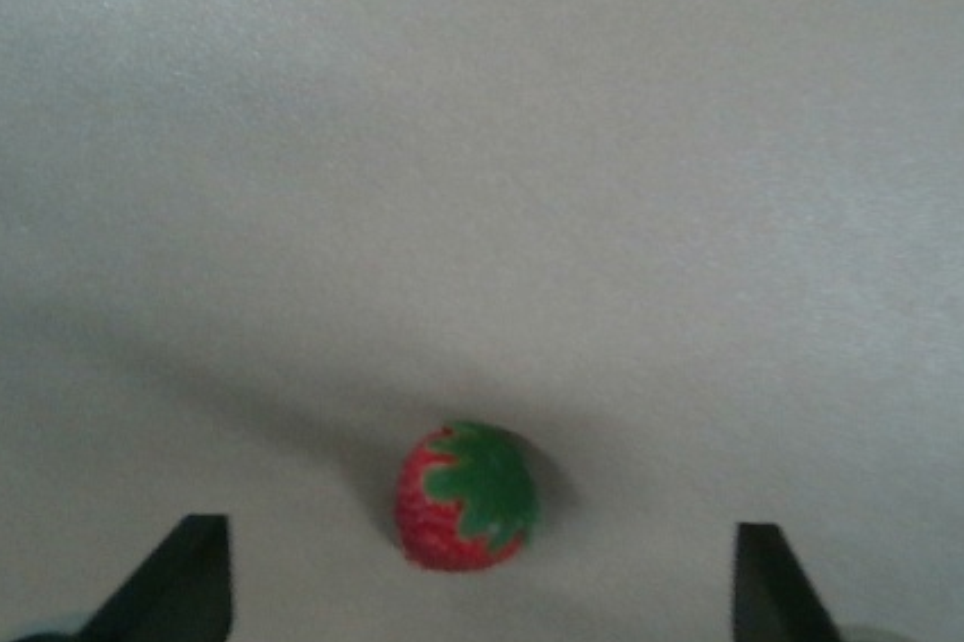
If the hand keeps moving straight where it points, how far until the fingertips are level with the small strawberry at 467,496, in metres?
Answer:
approximately 0.014 metres
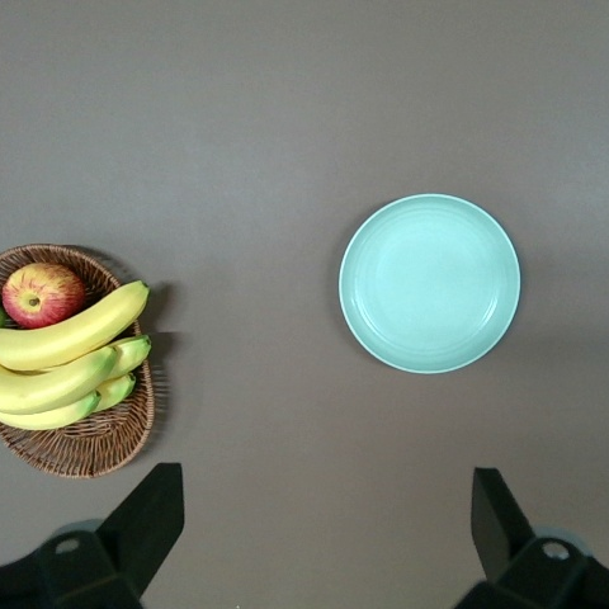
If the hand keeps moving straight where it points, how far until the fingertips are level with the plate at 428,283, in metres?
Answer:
approximately 0.404 metres
